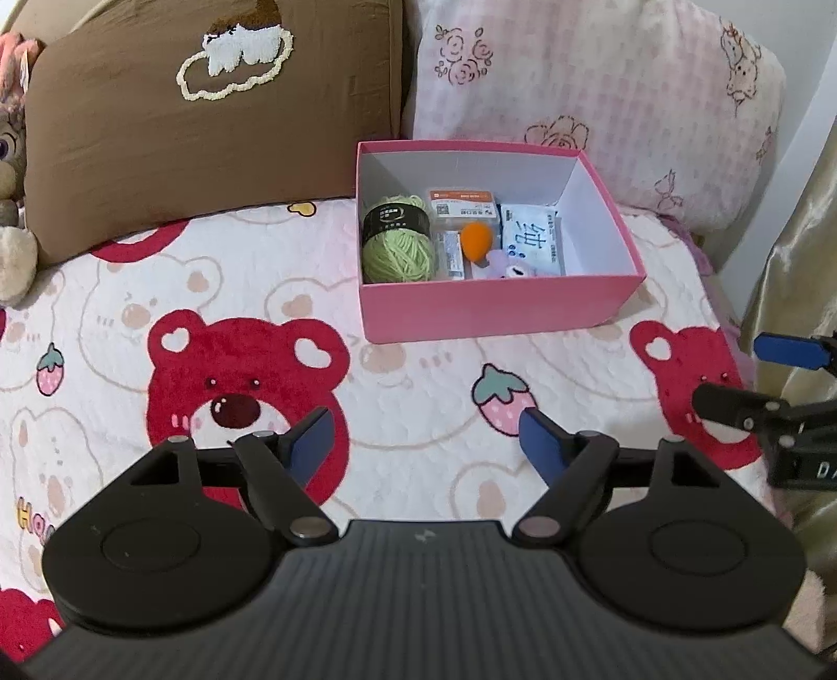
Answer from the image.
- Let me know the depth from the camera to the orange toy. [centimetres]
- Approximately 44.4 centimeters.
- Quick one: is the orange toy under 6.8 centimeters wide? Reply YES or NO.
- YES
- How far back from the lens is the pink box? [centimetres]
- 37.0 centimeters.
